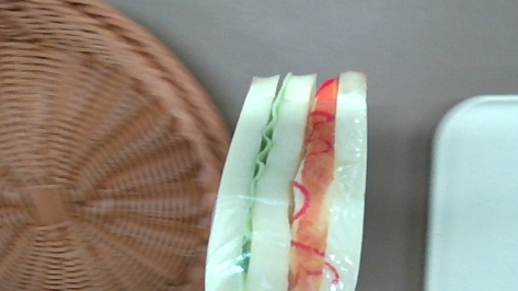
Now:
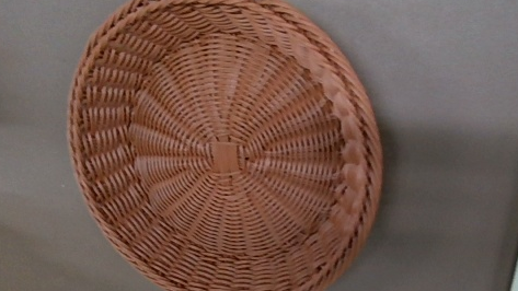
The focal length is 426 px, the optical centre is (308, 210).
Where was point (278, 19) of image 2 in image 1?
[75, 12]
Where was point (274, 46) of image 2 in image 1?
[88, 54]
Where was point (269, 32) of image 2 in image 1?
[73, 34]
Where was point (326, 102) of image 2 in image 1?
[170, 119]
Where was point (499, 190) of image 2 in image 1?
[394, 200]
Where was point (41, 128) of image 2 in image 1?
out of view
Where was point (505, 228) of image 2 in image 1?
[407, 242]
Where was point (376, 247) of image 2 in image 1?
hidden
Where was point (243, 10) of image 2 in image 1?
[23, 3]
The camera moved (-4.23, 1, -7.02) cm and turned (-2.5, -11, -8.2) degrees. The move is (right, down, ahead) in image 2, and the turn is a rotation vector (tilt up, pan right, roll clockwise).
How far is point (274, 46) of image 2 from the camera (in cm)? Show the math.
In image 1: (88, 54)
Lens distortion: small
Without the rotation = (88, 54) rotated by (2.5, 11, 8.2) degrees = (204, 22)
Parallax in x = 204 − 274 = -70 px
Pixels from centre = 204 − 308 = -104 px
Depth = (focal length × move right − pixels from centre × move ahead) ÷ parallax = (426 × (-4.23) − (-104) × (-7.02)) ÷ (-70) = (-1801.98 − 730.08) ÷ (-70) = -2532.06 ÷ (-70) = 36.2 cm
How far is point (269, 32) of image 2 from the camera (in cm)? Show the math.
In image 1: (73, 34)
Lens distortion: small
Without the rotation = (73, 34) rotated by (2.5, 11, 8.2) degrees = (193, 2)
Parallax in x = 193 − 269 = -76 px
Pixels from centre = 193 − 308 = -115 px
Depth = (focal length × move right − pixels from centre × move ahead) ÷ parallax = (426 × (-4.23) − (-115) × (-7.02)) ÷ (-76) = (-1801.98 − 807.3) ÷ (-76) = -2609.28 ÷ (-76) = 34.3 cm
